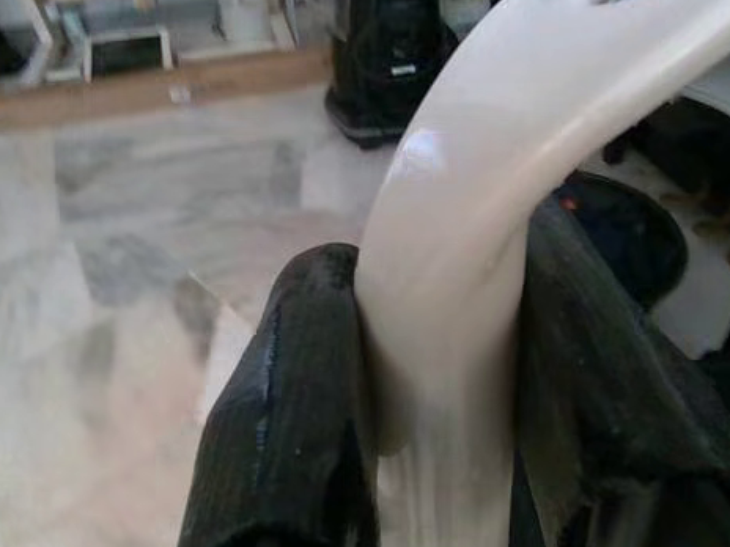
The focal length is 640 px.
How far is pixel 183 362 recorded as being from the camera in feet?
3.303

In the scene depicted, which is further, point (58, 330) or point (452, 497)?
point (58, 330)

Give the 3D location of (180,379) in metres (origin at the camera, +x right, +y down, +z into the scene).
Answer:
(-0.284, 0.163, 0.982)

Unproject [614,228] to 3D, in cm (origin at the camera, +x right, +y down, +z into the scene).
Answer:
(31.2, -5.7, 79.8)

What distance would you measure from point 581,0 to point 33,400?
107.1cm

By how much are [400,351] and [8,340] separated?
116.3cm

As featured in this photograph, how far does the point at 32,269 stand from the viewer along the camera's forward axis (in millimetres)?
1188

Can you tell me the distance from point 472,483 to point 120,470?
2.947 ft

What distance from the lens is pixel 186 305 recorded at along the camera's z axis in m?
1.096

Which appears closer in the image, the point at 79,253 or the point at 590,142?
the point at 590,142

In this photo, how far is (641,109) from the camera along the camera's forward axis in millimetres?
63

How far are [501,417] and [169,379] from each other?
968 mm

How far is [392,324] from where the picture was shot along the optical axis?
0.069 meters

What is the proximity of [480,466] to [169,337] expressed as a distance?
1022mm

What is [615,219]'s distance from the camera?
80.8 cm

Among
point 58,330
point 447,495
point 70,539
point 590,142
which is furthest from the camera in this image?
point 58,330

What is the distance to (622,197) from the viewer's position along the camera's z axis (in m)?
0.835

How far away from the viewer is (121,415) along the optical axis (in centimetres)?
94.1

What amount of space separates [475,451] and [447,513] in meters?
0.014

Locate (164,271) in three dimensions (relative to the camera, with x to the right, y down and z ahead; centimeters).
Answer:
(-36.8, -0.5, 116.8)

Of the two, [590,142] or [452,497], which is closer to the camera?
[590,142]

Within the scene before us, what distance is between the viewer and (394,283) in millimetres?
67

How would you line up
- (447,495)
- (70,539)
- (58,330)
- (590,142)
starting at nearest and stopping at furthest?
(590,142) → (447,495) → (70,539) → (58,330)
